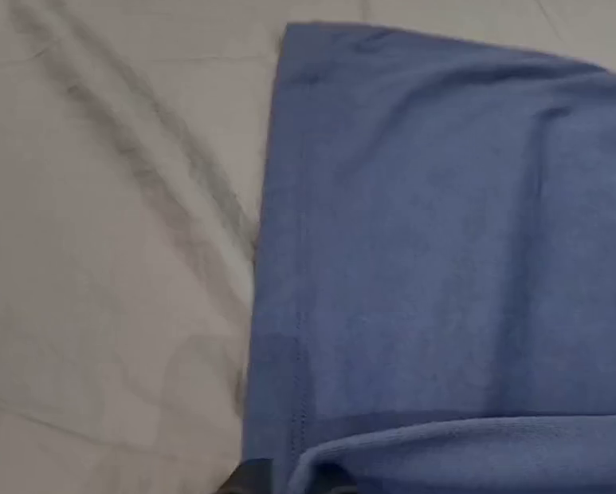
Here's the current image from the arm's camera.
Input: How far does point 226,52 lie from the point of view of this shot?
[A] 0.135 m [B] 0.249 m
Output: [B]
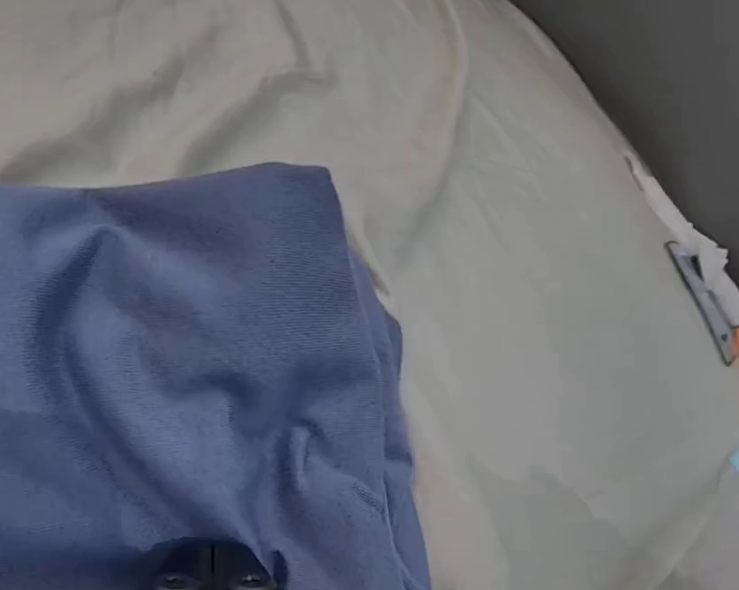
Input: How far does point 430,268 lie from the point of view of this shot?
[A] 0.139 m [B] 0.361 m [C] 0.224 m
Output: [C]
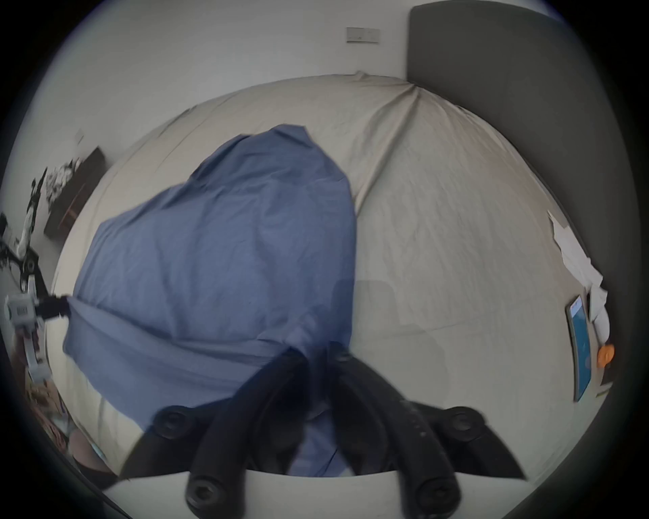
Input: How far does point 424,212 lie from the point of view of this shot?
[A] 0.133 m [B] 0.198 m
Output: [B]
